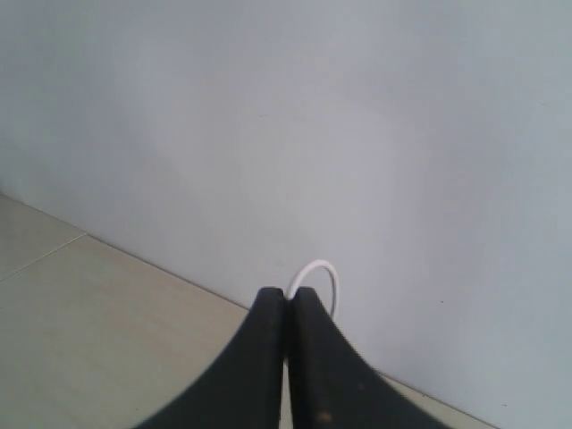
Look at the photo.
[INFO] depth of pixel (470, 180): 444 mm
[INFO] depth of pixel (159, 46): 613 mm
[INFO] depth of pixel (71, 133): 858 mm
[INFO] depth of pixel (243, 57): 539 mm
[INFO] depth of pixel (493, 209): 444 mm
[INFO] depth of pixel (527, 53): 370 mm
